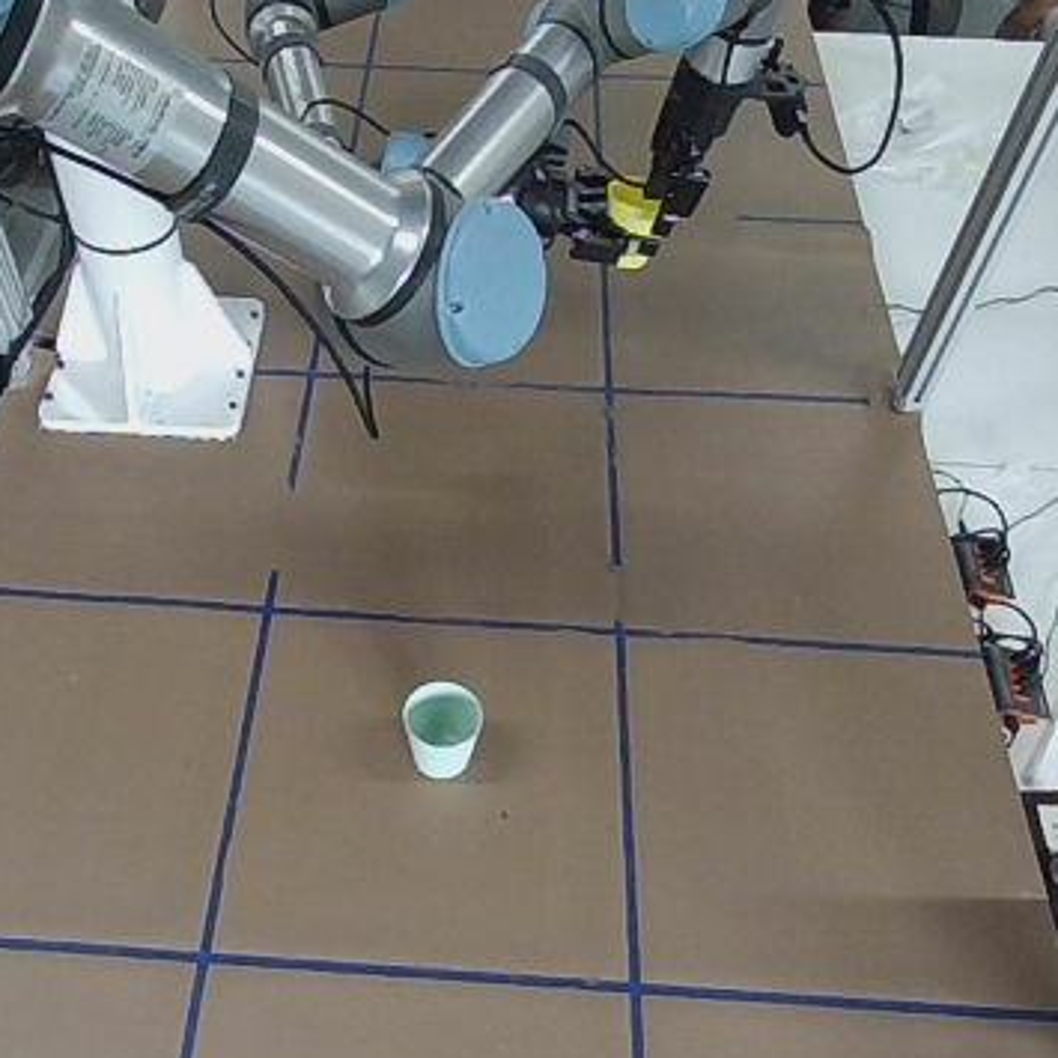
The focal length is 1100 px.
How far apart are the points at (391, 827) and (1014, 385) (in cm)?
119.8
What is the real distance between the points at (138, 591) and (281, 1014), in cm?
52.2
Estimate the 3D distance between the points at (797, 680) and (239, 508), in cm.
67.8
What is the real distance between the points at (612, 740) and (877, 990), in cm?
34.1
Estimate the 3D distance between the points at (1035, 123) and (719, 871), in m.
0.818
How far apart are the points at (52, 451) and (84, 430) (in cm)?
4.9
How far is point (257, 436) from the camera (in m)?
1.410
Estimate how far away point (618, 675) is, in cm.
120.8
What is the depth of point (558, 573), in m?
1.290
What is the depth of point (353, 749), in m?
1.147
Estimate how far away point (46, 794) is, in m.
1.121
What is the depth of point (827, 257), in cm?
163.6
